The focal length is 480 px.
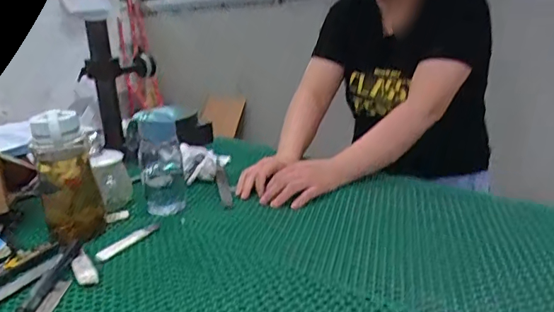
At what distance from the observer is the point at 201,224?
69.6 cm

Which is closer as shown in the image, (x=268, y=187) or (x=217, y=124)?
(x=268, y=187)

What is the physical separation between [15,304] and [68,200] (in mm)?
159

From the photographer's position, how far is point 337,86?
0.970 metres

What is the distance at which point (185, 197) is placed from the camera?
2.522 ft

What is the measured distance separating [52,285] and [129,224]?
0.541 feet

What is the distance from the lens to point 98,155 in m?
0.759

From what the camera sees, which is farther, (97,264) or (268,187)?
(268,187)

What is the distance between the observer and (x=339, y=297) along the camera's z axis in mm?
503

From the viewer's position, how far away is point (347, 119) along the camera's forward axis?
1053 mm

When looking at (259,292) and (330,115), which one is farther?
(330,115)

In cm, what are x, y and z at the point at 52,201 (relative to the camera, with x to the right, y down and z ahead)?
(-29.7, 6.0, 64.5)

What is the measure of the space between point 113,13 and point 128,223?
210.0 cm

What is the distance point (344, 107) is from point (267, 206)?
354 millimetres

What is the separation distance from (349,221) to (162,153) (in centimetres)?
29.7

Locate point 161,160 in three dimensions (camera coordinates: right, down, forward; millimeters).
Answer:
(-178, 7, 747)

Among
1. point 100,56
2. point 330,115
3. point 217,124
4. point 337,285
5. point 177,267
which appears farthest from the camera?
point 217,124

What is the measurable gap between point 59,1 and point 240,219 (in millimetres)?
2109

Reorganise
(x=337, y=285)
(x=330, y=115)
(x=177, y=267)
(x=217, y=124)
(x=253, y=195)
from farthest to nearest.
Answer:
(x=217, y=124) > (x=330, y=115) > (x=253, y=195) > (x=177, y=267) > (x=337, y=285)

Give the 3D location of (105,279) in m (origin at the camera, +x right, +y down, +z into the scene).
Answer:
(-0.200, 0.144, 0.567)

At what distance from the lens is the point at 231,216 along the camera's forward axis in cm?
72.3

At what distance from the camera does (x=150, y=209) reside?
0.750 metres

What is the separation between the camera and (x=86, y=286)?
0.554m
